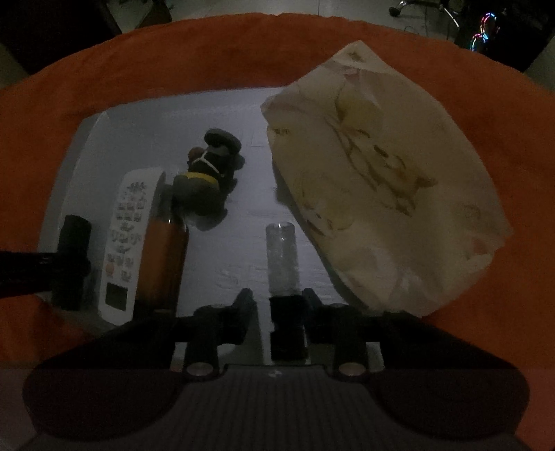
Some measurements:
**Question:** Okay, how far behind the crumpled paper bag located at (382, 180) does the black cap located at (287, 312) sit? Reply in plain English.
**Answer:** Close to 3.1 centimetres.

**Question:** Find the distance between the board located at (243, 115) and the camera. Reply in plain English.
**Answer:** Estimated at 21.3 centimetres.

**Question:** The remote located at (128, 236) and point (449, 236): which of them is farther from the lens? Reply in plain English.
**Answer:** Probably the remote located at (128, 236).

